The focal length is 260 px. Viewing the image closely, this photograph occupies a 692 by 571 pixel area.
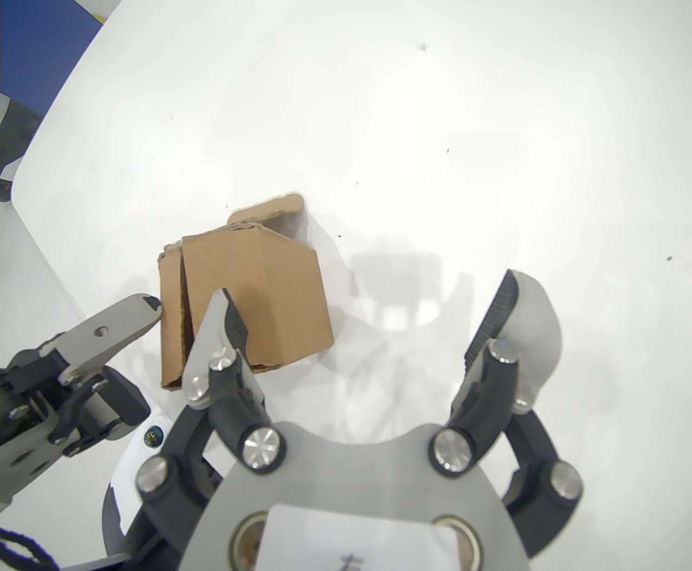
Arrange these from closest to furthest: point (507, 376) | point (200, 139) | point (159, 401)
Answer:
point (507, 376)
point (159, 401)
point (200, 139)

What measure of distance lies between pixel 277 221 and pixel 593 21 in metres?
0.321

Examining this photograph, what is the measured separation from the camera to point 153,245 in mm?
265

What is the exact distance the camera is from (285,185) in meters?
0.238

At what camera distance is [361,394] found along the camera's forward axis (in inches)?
7.83

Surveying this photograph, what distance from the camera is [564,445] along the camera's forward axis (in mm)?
164

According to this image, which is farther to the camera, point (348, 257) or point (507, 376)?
point (348, 257)

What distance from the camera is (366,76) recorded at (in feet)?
0.768

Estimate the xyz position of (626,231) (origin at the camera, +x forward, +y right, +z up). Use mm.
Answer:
(172, 189, 30)

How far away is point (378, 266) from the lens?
0.209 meters

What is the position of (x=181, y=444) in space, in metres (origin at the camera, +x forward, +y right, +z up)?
(0.071, -0.050, -0.050)

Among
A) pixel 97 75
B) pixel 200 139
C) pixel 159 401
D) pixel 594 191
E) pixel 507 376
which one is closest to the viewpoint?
pixel 507 376

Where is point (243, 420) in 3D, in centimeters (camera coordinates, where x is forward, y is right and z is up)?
(6.8, -3.0, -3.9)

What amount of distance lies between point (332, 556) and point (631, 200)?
0.260m

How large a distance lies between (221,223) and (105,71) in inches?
13.82

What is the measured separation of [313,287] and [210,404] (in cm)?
12.9

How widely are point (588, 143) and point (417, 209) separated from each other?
133 millimetres

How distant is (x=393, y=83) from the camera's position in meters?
0.227

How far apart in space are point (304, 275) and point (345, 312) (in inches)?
1.88

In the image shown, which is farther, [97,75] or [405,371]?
[97,75]

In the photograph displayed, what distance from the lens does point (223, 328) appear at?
9.2 centimetres

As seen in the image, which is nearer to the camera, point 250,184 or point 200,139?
point 250,184

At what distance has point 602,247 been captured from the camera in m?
0.174
